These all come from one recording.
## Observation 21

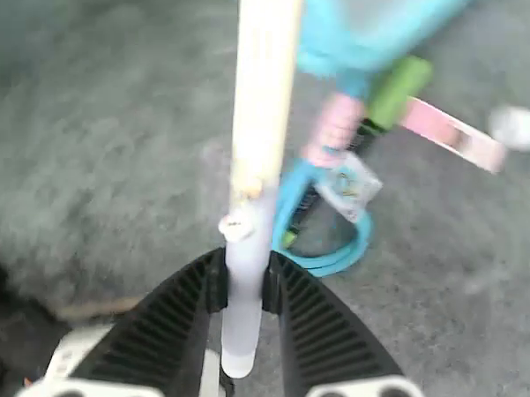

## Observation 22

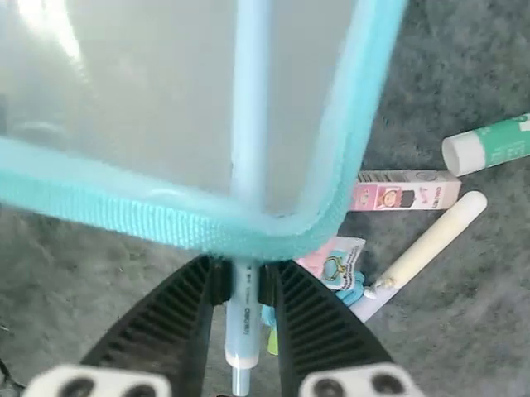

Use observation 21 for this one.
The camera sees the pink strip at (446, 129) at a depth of 21cm.
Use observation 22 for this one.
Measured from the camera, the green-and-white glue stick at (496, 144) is 18cm away.
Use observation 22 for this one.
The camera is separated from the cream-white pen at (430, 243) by 19cm.
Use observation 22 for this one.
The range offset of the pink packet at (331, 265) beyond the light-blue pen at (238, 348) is 8cm.
